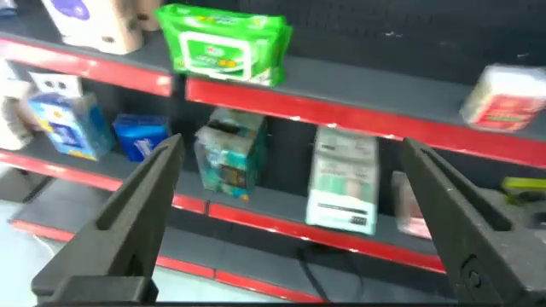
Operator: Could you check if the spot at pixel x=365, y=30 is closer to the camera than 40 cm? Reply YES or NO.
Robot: NO.
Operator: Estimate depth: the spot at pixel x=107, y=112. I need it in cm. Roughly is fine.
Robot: About 102 cm.
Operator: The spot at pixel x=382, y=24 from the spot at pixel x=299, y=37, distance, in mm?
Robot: About 201 mm.
